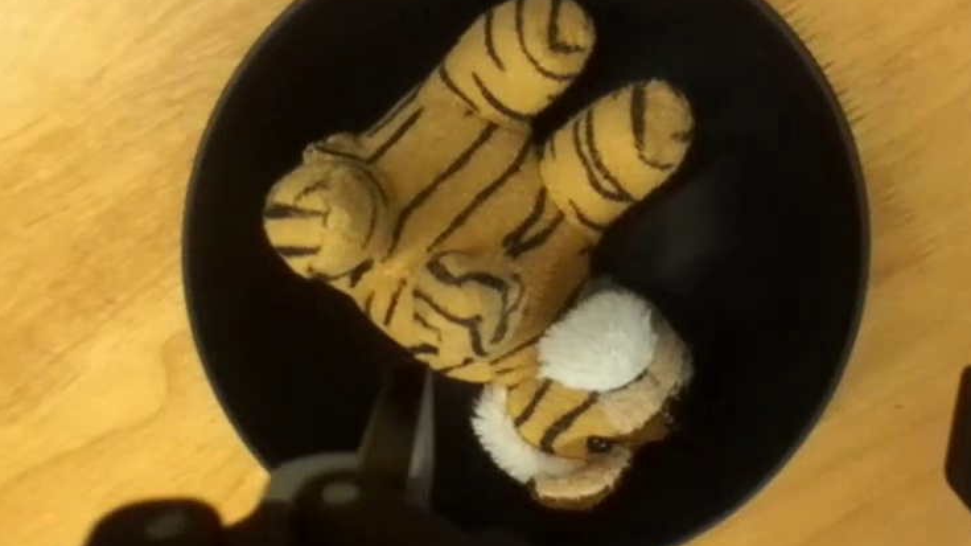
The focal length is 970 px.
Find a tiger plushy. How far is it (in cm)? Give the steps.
Position in the image: (441, 217)
Endpoints: (401, 99), (688, 374)
Span in pixels = √((688 - 401)² + (374 - 99)²) = 397 px
Physical span ≈ 11.2 cm
Depth = focal length · physical span / span in pixels = 970 · 11.2 / 397 = 27.4 cm
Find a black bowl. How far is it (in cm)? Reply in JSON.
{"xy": [741, 246], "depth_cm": 28.5}
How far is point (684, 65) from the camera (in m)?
0.264
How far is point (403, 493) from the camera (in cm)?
12.2
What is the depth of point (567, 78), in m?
0.262
